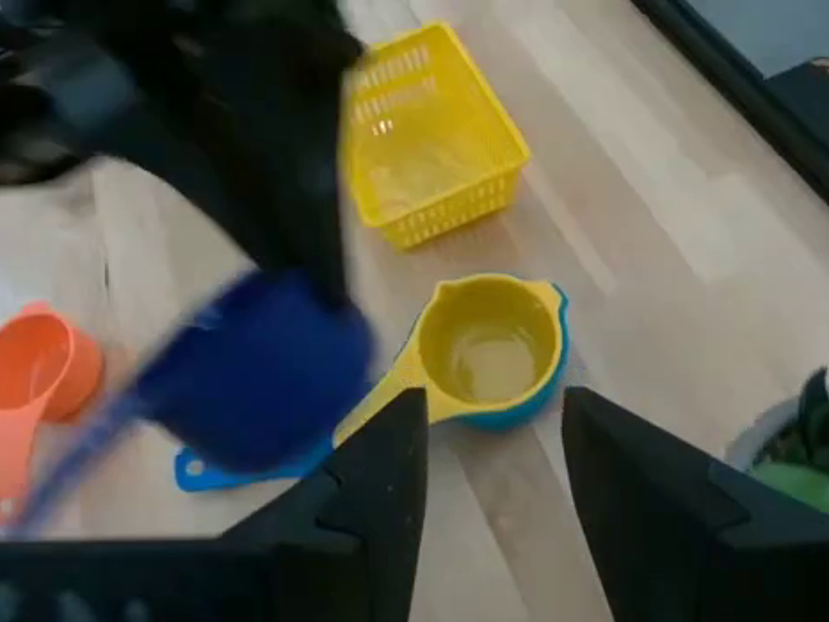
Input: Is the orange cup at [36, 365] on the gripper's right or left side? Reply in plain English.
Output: Left, no doubt.
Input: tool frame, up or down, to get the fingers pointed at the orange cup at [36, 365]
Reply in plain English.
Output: It's down.
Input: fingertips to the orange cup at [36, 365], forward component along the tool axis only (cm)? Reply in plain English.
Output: I'd say 26.3 centimeters.
